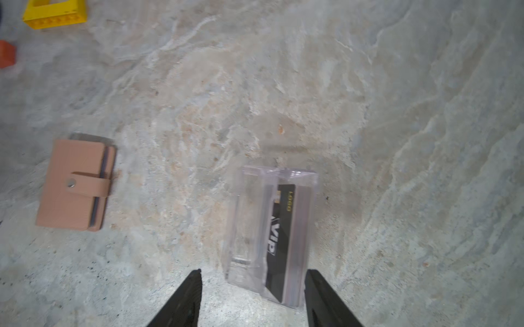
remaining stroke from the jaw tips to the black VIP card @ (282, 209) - 6.8 centimeters
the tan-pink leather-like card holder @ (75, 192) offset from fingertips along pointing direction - 13.8 centimeters
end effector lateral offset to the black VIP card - Right 2.8 centimeters
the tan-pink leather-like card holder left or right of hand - Left
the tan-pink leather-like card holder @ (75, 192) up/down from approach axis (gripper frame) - Down 3.1 centimeters
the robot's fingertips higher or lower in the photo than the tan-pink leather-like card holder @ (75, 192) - Lower
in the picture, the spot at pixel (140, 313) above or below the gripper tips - Below
